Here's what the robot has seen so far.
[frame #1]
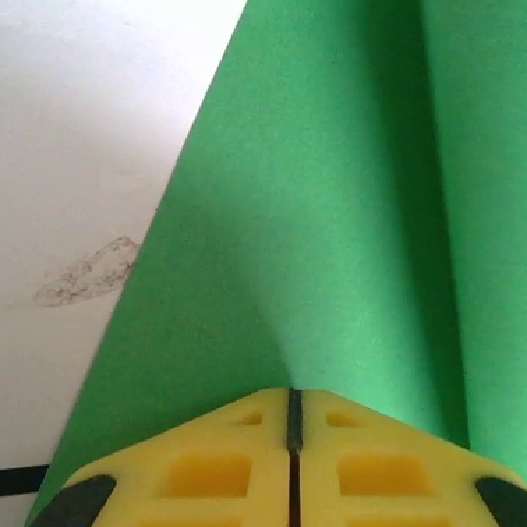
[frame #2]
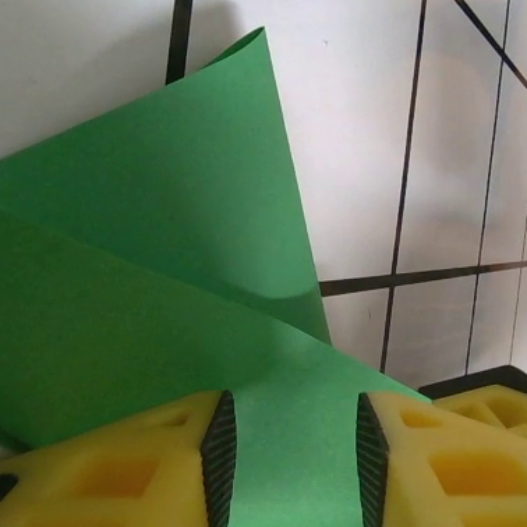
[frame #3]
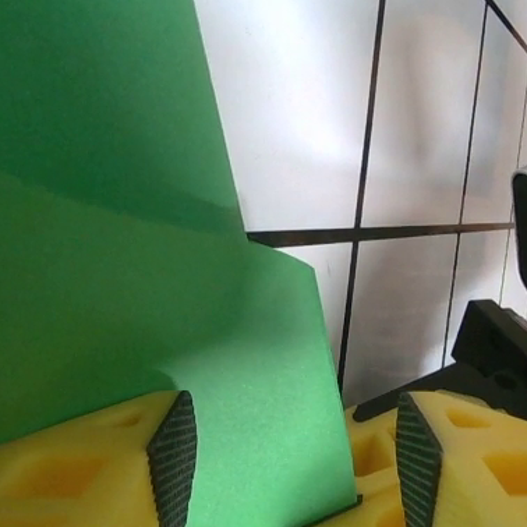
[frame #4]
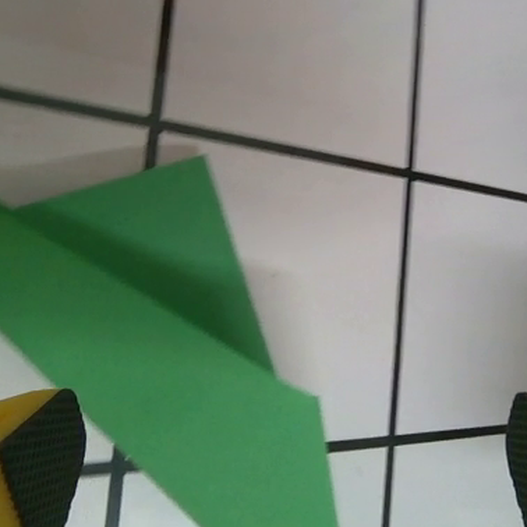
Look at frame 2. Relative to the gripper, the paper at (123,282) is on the left.
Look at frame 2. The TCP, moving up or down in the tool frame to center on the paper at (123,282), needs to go 2.8 cm up.
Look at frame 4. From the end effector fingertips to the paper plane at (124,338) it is 8.0 cm.
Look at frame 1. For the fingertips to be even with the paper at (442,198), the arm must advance 2.8 cm.
